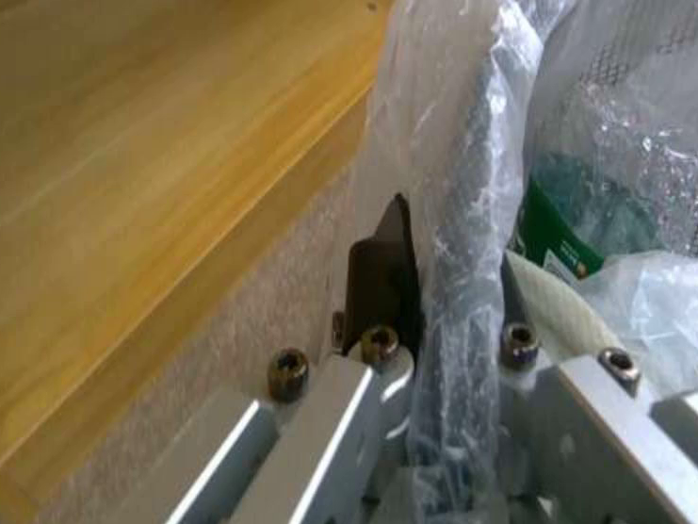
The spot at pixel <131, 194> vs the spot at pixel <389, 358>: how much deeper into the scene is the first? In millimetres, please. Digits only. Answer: 316
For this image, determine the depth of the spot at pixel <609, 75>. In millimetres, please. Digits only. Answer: 156
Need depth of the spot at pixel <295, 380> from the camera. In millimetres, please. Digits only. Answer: 99
